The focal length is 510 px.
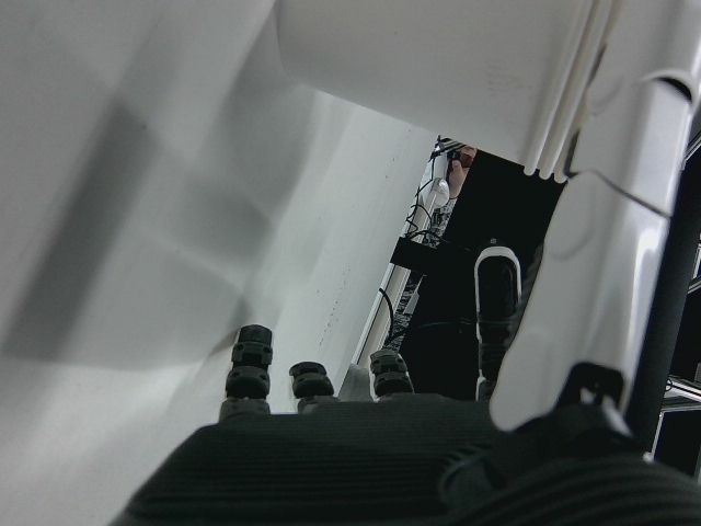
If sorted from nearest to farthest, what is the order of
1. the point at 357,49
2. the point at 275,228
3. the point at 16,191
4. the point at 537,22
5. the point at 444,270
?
the point at 16,191 < the point at 537,22 < the point at 357,49 < the point at 275,228 < the point at 444,270

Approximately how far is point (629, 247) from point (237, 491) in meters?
0.072

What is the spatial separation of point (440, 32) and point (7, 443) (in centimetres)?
17.7

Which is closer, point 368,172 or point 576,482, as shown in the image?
point 576,482

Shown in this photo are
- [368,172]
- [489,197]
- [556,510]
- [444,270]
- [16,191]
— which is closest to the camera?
[556,510]

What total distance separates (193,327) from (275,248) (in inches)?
2.61

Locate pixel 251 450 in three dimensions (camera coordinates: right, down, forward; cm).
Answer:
(-1.7, 3.1, 8.6)

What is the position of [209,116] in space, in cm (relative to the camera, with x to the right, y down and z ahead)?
(-4.9, -5.1, 17.4)

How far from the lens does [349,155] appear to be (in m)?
0.318

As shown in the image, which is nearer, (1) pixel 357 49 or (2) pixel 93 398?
(2) pixel 93 398

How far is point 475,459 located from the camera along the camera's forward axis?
8.0 cm

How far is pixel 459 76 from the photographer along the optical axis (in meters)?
0.172

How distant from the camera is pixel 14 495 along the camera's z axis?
0.144 m

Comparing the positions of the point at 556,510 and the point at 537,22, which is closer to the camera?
the point at 556,510

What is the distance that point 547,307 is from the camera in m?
0.083

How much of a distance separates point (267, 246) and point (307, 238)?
0.048 meters

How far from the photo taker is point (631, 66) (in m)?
0.089

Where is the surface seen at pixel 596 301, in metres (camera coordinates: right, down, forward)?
(0.038, 0.005, 0.078)

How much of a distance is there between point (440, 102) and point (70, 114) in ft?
0.391

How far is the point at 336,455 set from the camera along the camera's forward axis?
84 mm

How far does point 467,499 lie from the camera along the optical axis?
76mm

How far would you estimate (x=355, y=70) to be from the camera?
191 millimetres
